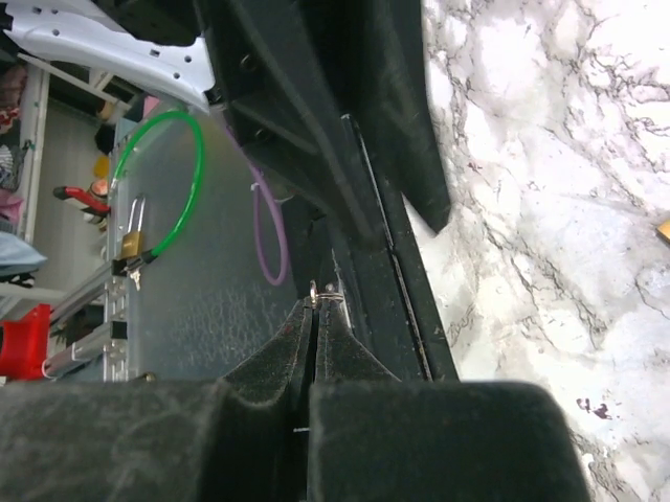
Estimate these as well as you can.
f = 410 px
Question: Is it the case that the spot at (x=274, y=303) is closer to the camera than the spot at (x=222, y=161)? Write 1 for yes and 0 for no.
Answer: 1

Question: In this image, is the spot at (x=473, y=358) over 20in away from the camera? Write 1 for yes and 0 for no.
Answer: 0

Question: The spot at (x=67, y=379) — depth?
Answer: 32.1in

